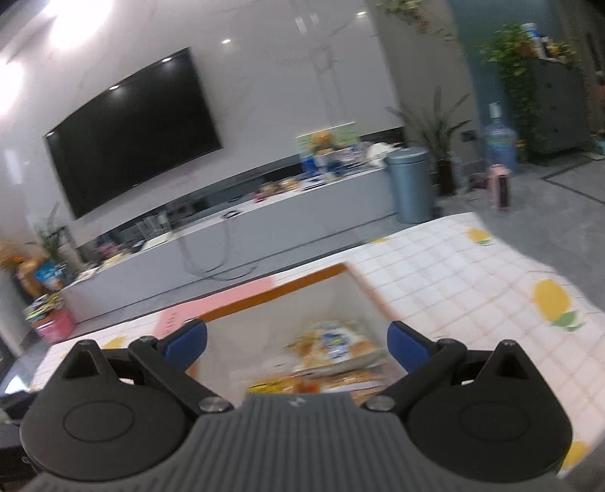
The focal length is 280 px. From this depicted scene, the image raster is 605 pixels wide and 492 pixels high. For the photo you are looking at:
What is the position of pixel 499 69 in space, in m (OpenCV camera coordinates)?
(1.612, -1.486, 1.477)

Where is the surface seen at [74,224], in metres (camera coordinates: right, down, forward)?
(-1.630, -0.218, 1.587)

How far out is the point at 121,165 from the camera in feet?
4.69

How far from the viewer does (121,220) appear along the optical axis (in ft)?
5.43

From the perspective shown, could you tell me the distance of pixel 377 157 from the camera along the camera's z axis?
5.022 feet

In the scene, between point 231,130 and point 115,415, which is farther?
point 231,130

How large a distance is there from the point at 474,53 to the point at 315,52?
127.0cm

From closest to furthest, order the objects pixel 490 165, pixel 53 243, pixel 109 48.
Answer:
pixel 109 48 → pixel 53 243 → pixel 490 165

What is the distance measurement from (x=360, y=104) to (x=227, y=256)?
4.078ft

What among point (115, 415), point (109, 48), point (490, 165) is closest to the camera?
point (115, 415)

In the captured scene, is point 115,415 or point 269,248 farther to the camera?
point 269,248

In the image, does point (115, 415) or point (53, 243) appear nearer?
point (115, 415)

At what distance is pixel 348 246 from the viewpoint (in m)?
1.49

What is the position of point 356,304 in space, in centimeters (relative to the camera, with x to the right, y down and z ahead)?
(7.6, 6.4, 36.6)

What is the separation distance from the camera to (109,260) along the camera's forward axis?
1625 millimetres

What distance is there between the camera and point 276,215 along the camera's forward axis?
1.54 m

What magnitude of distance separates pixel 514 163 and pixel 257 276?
2014 millimetres

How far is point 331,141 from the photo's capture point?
1.64 meters

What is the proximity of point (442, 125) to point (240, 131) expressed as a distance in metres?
1.25

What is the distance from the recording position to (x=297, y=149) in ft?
5.47

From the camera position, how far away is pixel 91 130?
1.29 meters

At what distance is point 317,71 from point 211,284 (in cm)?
142.1

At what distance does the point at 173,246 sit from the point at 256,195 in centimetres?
59.6
